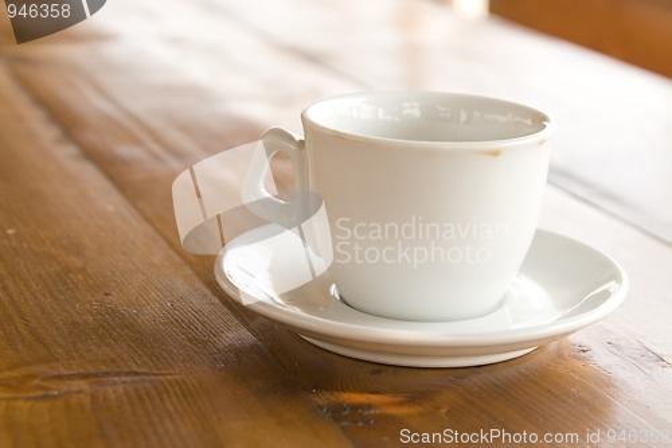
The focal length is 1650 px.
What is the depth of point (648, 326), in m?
0.596
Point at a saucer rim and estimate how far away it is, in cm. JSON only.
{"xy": [437, 338], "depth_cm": 53.1}
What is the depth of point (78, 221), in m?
0.705
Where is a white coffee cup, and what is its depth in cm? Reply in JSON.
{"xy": [422, 197], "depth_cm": 55.5}
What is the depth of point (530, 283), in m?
0.625
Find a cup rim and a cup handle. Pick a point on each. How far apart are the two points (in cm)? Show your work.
Cup rim: pixel (433, 144), depth ~ 54.9 cm
Cup handle: pixel (264, 163), depth ~ 62.7 cm
Gap in the image plane ~ 6.0 cm
Depth gap = 62.7 - 54.9 = 7.8 cm
Total distance = sqrt(gap in the image plane**2 + depth gap**2) = sqrt(6.0**2 + 7.8**2) = 9.8 cm
